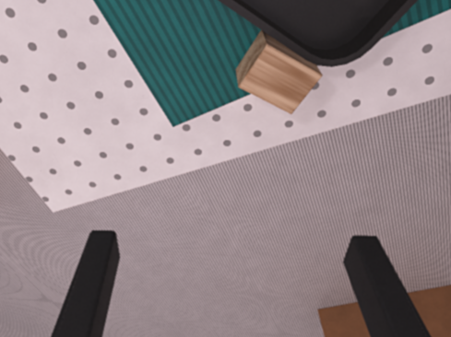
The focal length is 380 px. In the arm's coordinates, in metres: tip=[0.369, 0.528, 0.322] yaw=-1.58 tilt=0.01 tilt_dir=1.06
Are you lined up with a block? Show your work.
Block: pixel (276, 74)
Spot straight below the gripper: (215, 5)
Error right in the picture ~ 0.054 m
Error up in the picture ~ -0.049 m
Picture right, in the arm's axes = (cos(yaw), sin(yaw)) = (cos(-1.58), sin(-1.58)) = (-0.009, -1.000)
Picture up, in the arm's axes = (-sin(yaw), cos(yaw)) = (1.000, -0.009)
Move = error right * picture right + error up * picture up = 0.054 * (-0.009, -1.000) + (-0.049) * (1.000, -0.009) = (-0.049, -0.054) m
New position = tip + move = (0.369, 0.528) + (-0.049, -0.054) = (0.320, 0.474) m
Distance to move = sqrt((-0.049)**2 + (-0.054)**2) = 0.073 m
Lined up (within 0.02 m)? 0.073 >= 0.02, so no
